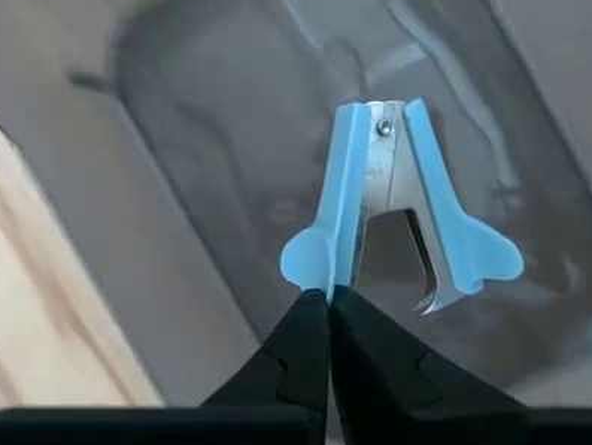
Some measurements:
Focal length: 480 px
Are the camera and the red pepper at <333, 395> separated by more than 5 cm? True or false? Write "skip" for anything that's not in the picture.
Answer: skip
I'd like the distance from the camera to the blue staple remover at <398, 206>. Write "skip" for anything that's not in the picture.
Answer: 12.0 cm
